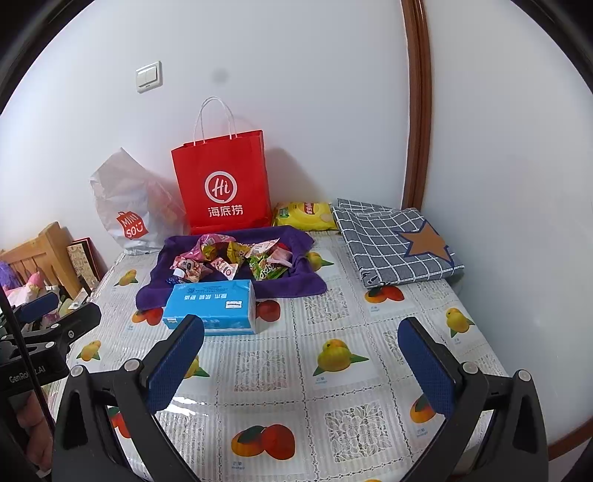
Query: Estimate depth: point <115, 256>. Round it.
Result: About 71 centimetres from the camera.
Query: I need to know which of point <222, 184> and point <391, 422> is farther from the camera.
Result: I think point <222, 184>.
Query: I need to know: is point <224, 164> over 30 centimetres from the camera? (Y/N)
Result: Y
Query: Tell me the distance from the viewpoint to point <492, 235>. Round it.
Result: Maybe 38 centimetres.
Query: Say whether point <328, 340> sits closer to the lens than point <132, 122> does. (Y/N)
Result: Y
